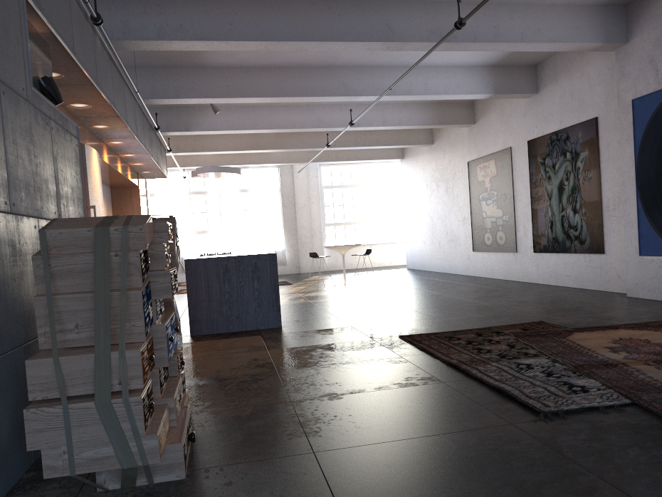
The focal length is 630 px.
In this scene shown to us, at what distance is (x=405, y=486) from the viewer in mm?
2673

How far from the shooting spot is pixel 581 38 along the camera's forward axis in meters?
8.26

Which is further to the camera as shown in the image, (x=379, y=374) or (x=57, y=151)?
(x=379, y=374)

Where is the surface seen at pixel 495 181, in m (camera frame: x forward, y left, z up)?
(13.26, -3.49, 1.43)

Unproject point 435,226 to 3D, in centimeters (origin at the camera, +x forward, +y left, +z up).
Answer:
(1725, -288, 62)

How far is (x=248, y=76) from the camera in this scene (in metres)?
10.4

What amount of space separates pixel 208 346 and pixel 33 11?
3.82 metres

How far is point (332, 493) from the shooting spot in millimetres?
2671

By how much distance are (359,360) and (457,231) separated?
1060cm

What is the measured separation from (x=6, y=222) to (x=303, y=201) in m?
18.6

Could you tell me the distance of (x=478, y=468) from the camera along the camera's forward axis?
280 cm

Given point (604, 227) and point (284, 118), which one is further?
point (284, 118)

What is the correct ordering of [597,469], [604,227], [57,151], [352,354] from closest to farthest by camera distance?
[597,469] → [57,151] → [352,354] → [604,227]

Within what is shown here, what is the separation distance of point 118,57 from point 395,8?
10.9ft

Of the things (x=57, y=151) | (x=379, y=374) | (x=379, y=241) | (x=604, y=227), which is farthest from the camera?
(x=379, y=241)

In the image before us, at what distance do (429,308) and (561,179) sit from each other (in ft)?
12.0

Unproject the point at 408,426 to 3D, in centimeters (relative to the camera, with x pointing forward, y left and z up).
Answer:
(352, -44, -100)

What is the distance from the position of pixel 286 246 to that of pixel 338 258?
1912 millimetres

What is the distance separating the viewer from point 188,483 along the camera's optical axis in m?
2.93

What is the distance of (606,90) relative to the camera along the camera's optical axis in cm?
926

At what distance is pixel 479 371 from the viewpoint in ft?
15.1

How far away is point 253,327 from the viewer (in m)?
8.11

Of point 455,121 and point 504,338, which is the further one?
point 455,121
